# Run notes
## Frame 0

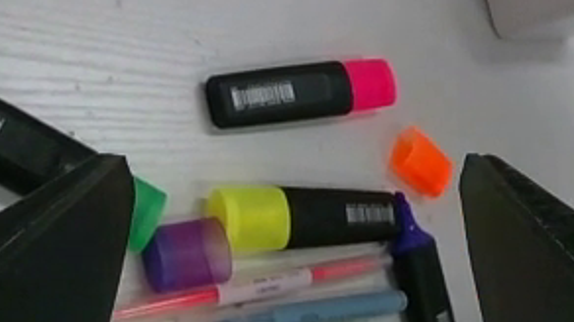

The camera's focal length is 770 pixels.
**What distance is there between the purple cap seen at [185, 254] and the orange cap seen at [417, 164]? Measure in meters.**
0.146 meters.

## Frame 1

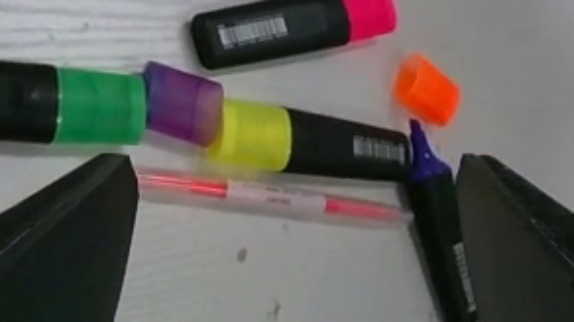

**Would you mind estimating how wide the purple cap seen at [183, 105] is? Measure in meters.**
0.029 meters.

